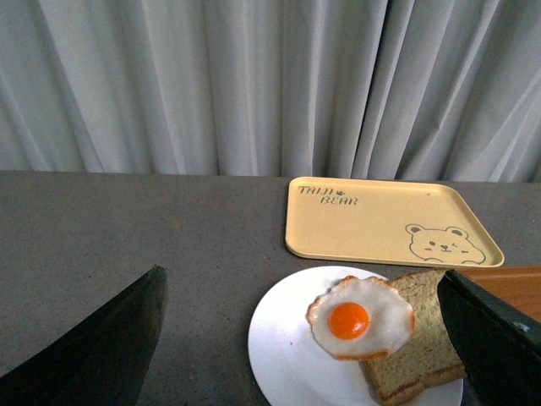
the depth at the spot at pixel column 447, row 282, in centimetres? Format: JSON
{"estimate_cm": 9.5}
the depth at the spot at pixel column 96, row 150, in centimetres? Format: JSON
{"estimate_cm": 64.1}
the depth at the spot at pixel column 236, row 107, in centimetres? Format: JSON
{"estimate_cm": 59.7}
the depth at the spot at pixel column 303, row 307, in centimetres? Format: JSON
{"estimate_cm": 39.2}
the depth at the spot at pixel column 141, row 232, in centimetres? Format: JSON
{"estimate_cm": 53.3}
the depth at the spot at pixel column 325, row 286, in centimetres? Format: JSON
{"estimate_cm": 40.7}
